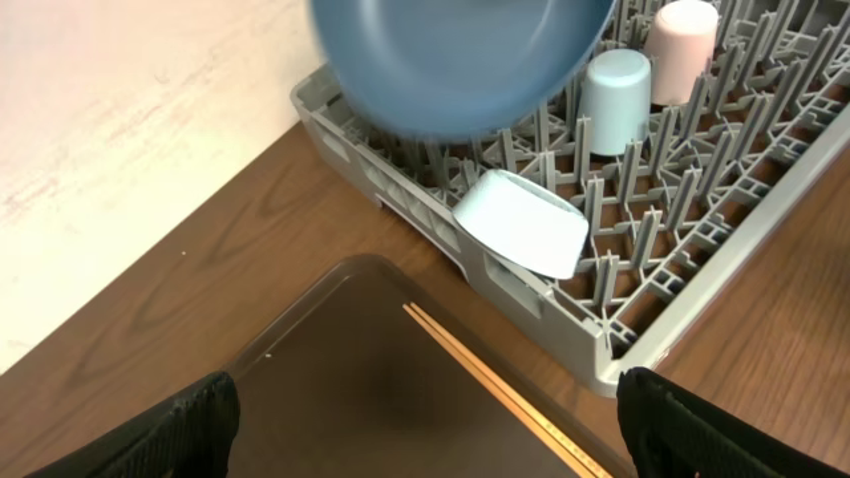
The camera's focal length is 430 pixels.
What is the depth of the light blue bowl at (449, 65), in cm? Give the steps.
Physical size ≈ 16.1 cm
Edge pixels: (335, 69), (575, 69)
Size in pixels = 575 − 335 = 240 px
Distance = focal length × physical size ÷ size in pixels = 430 × 16.1 ÷ 240 = 28.8 cm
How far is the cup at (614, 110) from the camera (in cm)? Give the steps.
Physical size ≈ 10.0 cm
Edge pixels: (614, 51), (614, 154)
Size in pixels = 154 − 51 = 103 px
Distance = focal length × physical size ÷ size in pixels = 430 × 10.0 ÷ 103 = 41.7 cm
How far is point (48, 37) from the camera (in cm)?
42.4
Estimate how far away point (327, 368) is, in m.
0.422
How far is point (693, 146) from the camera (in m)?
0.436
